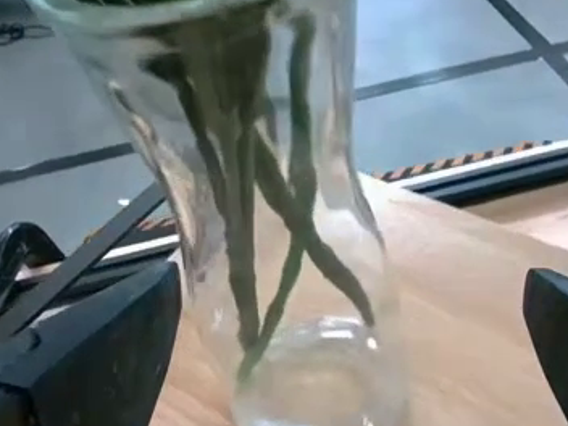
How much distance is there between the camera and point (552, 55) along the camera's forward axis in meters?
1.86

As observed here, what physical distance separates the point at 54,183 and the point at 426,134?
4.260 feet

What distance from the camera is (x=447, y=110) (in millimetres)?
1762

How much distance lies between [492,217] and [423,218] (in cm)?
20.7

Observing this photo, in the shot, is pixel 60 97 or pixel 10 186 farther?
pixel 60 97

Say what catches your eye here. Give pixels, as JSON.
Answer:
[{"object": "clear glass vase", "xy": [276, 231]}]

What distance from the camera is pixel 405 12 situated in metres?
2.23

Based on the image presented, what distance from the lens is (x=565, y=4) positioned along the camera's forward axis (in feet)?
6.82

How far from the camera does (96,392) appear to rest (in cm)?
7.5

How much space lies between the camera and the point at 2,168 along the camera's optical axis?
6.502ft

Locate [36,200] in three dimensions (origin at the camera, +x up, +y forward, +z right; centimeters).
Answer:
(4.2, 182.3, -84.1)

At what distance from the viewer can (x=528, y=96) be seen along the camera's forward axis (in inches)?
68.62

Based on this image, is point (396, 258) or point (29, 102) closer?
point (396, 258)

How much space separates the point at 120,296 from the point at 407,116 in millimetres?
1775

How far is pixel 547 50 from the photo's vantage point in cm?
189.1

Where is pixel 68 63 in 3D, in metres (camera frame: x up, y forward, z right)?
(0.685, 2.427, -0.983)

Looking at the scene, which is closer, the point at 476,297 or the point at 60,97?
the point at 476,297

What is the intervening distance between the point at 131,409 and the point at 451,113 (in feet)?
5.91
